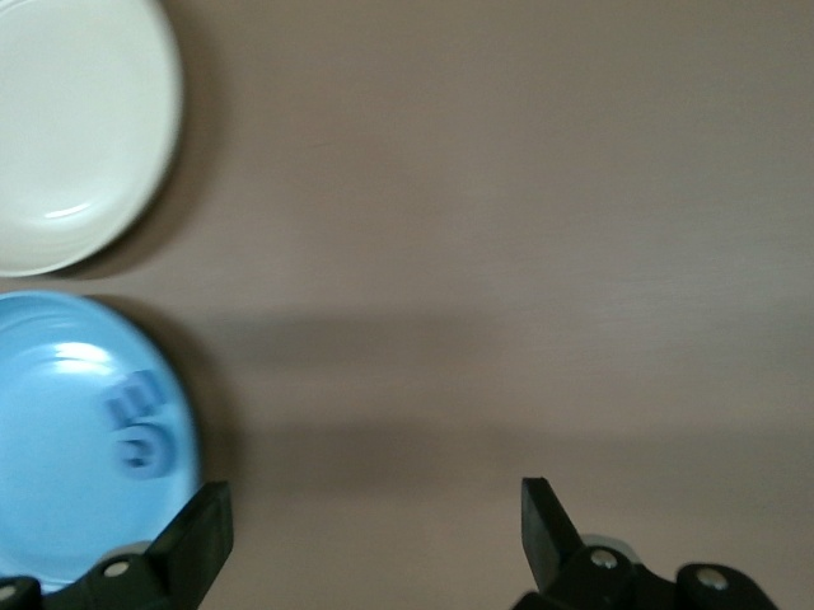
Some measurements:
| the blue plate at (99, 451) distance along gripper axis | 12.1 centimeters |
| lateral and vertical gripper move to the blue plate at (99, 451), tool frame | 17.0 centimeters to the left, then 4.0 centimeters down |
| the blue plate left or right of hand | left |
